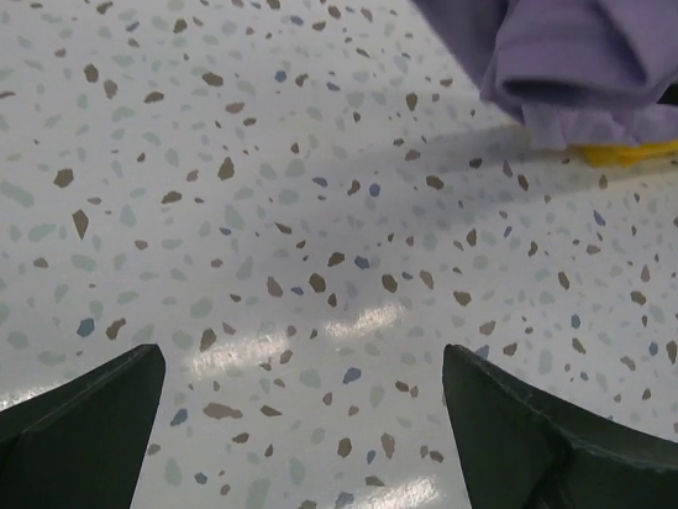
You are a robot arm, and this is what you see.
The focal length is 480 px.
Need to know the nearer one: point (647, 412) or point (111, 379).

point (111, 379)

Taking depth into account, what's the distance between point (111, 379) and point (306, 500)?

approximately 31.5 cm

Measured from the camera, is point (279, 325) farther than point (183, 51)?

no

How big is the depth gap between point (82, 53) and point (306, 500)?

approximately 8.3 cm

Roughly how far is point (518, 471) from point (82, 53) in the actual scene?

approximately 51.6 cm

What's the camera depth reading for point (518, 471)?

approximately 9.2 cm

